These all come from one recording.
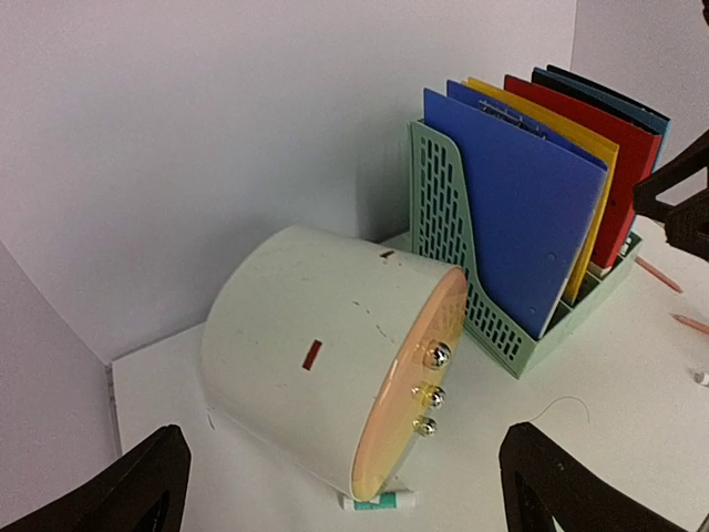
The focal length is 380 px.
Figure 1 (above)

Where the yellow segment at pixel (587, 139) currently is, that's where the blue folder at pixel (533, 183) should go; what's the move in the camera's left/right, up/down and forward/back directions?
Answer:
Right by 4.5 cm, then up by 4.0 cm, then back by 4.2 cm.
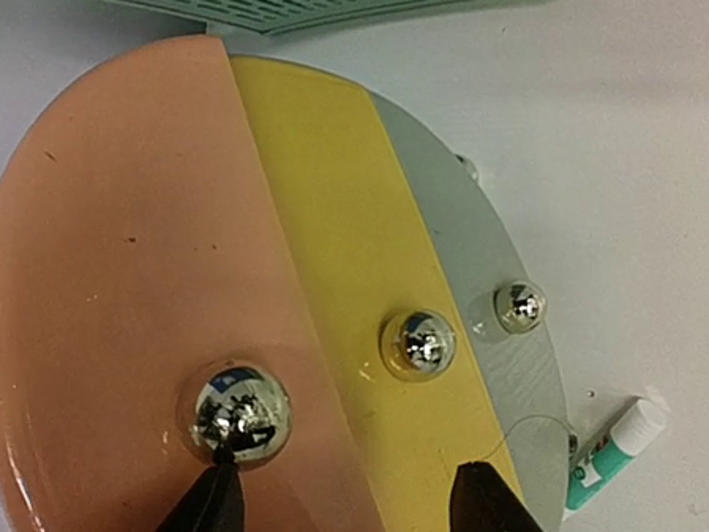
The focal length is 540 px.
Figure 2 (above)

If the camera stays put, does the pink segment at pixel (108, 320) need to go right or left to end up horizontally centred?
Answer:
Right.
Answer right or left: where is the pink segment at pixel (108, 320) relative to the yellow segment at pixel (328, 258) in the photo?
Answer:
Left.
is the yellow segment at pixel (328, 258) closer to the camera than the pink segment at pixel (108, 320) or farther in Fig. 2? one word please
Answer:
Farther.
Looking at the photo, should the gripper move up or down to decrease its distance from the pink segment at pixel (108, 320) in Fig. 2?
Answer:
Up.
